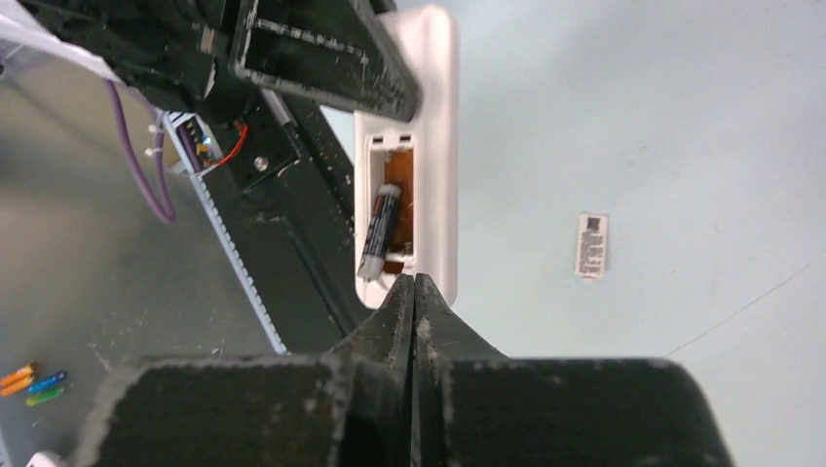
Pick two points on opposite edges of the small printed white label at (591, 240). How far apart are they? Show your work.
Real size ≈ 5.6 cm
Edge pixels: (589, 278), (593, 215)
Size in the image = √((593 - 589)² + (278 - 215)²) = 63 px
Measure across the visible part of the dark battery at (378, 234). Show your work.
Real size ≈ 4.3 cm
Edge pixels: (367, 280), (392, 185)
Size in the image = √((392 - 367)² + (280 - 185)²) = 98 px
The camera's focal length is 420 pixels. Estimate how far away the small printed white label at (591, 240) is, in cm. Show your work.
Depth = focal length × real size / size in the image = 420 × 5.6 / 63 = 37.3 cm
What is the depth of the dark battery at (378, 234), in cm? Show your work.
Depth = focal length × real size / size in the image = 420 × 4.3 / 98 = 18.4 cm
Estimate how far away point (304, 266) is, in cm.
42.1
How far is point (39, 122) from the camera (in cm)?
51.5
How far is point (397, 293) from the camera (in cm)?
12.0
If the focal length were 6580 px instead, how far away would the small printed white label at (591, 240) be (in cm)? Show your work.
Depth = focal length × real size / size in the image = 6580 × 5.6 / 63 = 584.9 cm
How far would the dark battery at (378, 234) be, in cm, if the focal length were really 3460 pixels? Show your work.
Depth = focal length × real size / size in the image = 3460 × 4.3 / 98 = 151.8 cm
